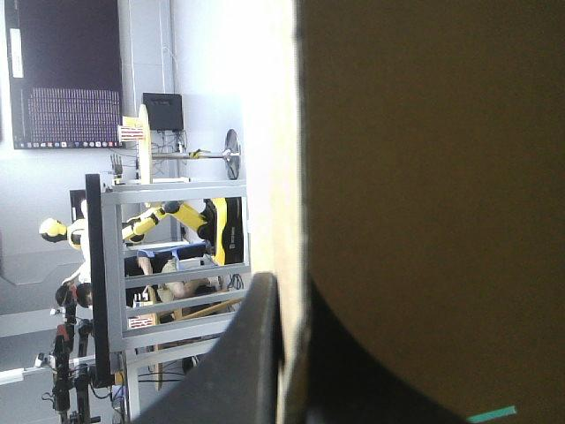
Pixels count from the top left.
Tell me the distance from the viewpoint to point (17, 193). Use feet. Just the number. -> 18
Tell me the distance from the viewpoint to point (235, 204). Use feet. Just the number. -> 12
Tell me the distance from the viewpoint to point (79, 235). Use feet. Just the number. -> 11
